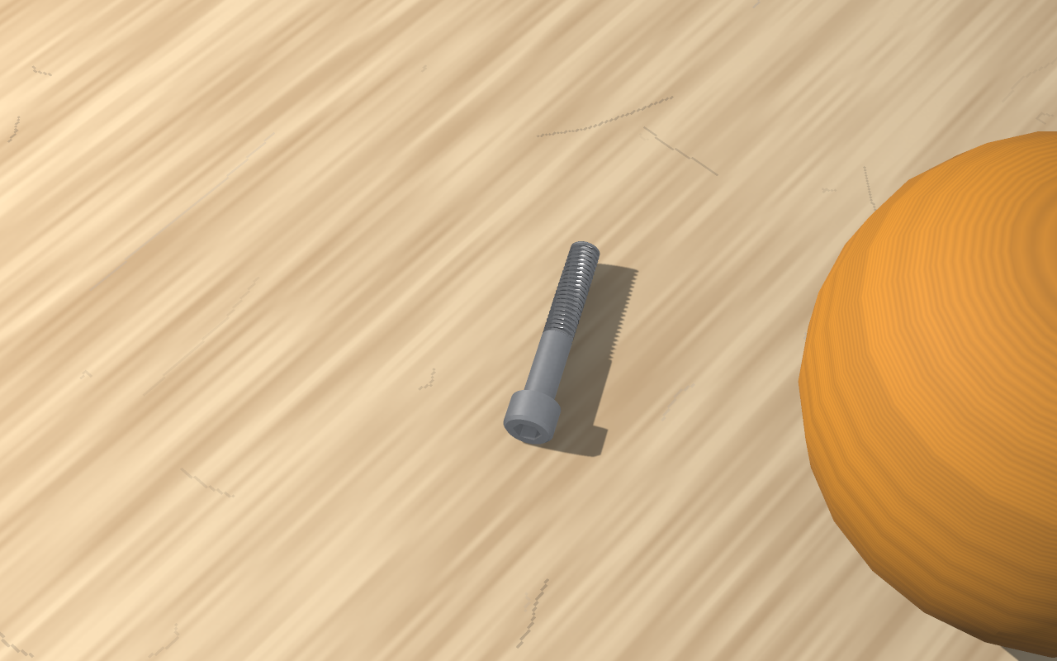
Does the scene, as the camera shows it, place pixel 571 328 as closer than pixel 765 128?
Yes

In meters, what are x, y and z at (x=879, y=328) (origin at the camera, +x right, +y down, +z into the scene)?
(0.052, 0.000, 0.259)

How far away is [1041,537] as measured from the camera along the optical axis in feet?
0.809

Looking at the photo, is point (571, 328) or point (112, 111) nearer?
point (571, 328)

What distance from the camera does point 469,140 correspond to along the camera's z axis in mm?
354

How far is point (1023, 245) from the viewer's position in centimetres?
25.1

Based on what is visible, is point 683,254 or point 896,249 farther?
point 683,254

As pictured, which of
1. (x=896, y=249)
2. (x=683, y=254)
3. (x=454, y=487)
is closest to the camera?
(x=896, y=249)

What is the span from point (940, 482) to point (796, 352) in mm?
80

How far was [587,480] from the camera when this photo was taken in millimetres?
313

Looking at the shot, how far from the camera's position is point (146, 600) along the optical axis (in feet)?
0.979

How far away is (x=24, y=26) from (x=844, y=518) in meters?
0.203

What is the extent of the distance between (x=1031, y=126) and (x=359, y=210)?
139 mm

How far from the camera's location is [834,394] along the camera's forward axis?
0.875ft

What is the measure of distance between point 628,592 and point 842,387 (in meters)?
0.060

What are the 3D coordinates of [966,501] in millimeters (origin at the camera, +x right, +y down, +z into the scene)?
(62, 24, 250)

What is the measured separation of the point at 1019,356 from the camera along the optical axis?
24.5 cm

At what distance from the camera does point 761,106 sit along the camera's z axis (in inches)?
14.22

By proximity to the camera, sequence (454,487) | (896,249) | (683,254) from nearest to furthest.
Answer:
(896,249), (454,487), (683,254)

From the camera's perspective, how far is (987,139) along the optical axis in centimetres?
35.8

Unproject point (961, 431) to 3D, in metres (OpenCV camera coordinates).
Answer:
(0.061, 0.014, 0.248)

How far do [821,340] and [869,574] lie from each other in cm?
5.3
